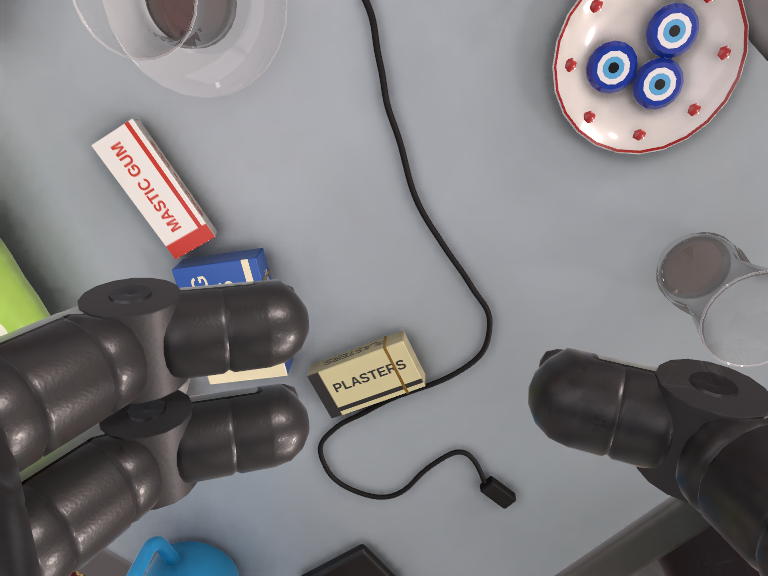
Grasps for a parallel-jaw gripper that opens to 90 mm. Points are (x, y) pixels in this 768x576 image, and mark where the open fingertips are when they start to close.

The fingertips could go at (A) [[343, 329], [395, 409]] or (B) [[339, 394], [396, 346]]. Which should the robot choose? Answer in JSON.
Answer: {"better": "A", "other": "too_narrow"}

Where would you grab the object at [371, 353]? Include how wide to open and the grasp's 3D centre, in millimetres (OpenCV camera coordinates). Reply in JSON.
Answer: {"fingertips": [[348, 336], [385, 404]], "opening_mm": 63, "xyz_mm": [-12, 61, 423]}

